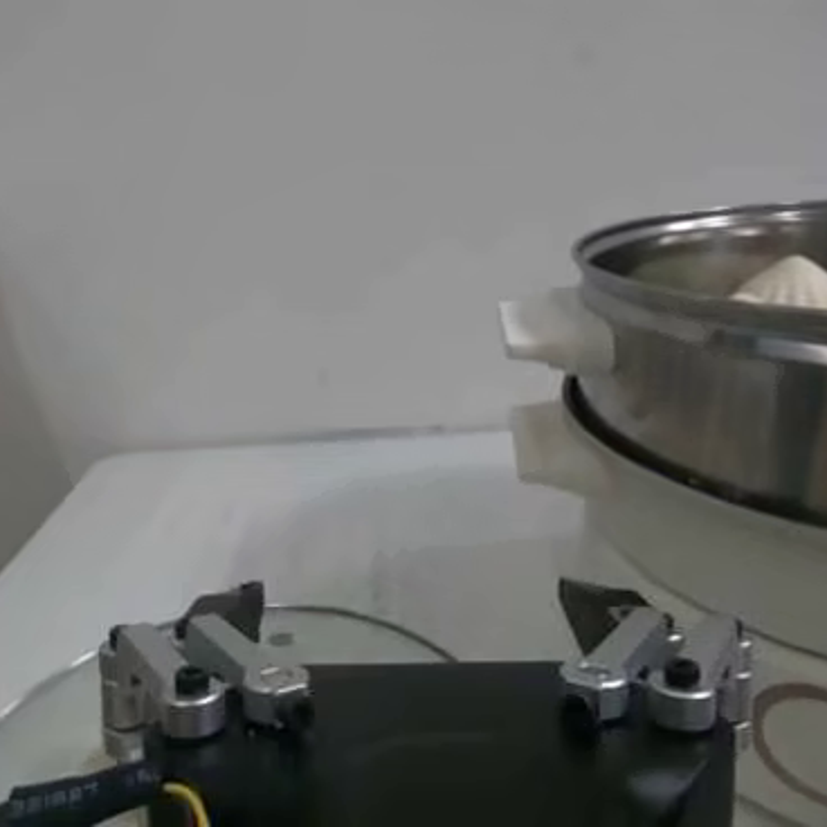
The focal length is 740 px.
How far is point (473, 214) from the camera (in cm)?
64.2
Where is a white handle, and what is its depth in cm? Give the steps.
Position in the image: (556, 333)
Endpoints: (502, 330), (610, 330)
Size in the image = 610 - 502 = 108 px
Actual size ≈ 4.8 cm
Distance = focal length × actual size / size in the image = 740 × 4.8 / 108 = 32.9 cm
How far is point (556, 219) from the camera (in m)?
0.641
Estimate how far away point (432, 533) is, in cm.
54.2
